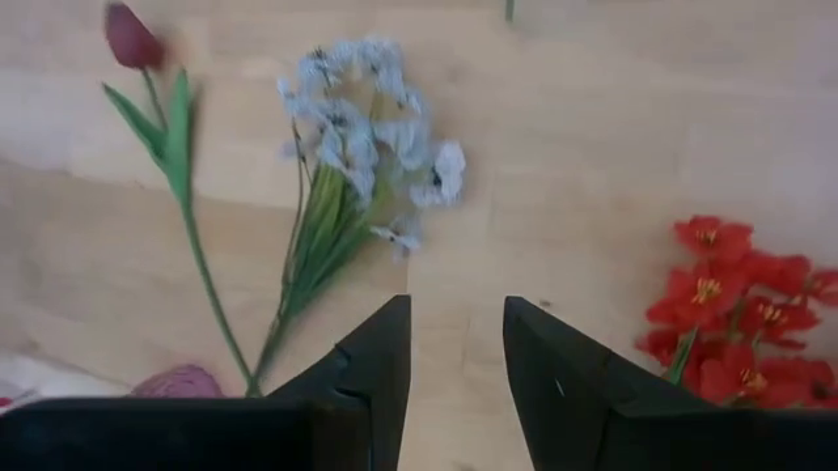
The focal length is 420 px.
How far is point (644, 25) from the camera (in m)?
0.230
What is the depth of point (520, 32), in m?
0.252
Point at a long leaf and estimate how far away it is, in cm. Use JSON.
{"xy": [149, 135], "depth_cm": 35.0}
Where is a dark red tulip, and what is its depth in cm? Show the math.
Pixel: (138, 50)
Edge pixels: (114, 54), (144, 26)
Apparent size = √((144 − 114)² + (54 − 26)²) = 41 px
True size ≈ 3.3 cm
Distance from the camera = focal length × true size ÷ apparent size = 420 × 3.3 ÷ 41 = 33.8 cm
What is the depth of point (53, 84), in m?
0.396
